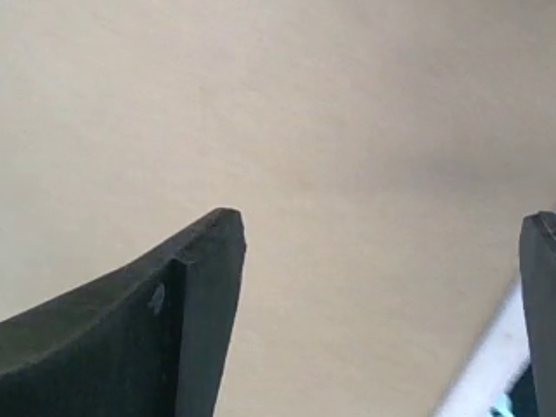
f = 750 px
[request] Report the depth value at the spot at pixel (x=394, y=137). (Unit: inches) Use a full sentence.
[reply] The estimated depth of the spot at pixel (x=394, y=137) from the camera is 9.1 inches.
[request] Which one is closer up, the spot at pixel (x=30, y=153) or the spot at pixel (x=456, y=63)? Use a full sentence.
[reply] Between the spot at pixel (x=30, y=153) and the spot at pixel (x=456, y=63), the lens is nearest to the spot at pixel (x=456, y=63).
[request] Depth of the spot at pixel (x=290, y=208) from the viewer (inches)? Use a full sentence.
[reply] The distance from the camera to the spot at pixel (x=290, y=208) is 10.5 inches.
[request] Depth reading at the spot at pixel (x=458, y=170) (inches)? Use a full sentence.
[reply] Along the camera's viewing axis, the spot at pixel (x=458, y=170) is 9.0 inches out.
[request] The spot at pixel (x=205, y=87) and the spot at pixel (x=310, y=11): which of them is farther from the lens? Use a full sentence.
[reply] Between the spot at pixel (x=205, y=87) and the spot at pixel (x=310, y=11), the object deeper in the scene is the spot at pixel (x=205, y=87).
[request] How far are the spot at pixel (x=394, y=137) and the spot at pixel (x=310, y=11) from each other (inches)? Use a full sentence.
[reply] As the crow flies, the spot at pixel (x=394, y=137) to the spot at pixel (x=310, y=11) is 1.9 inches.
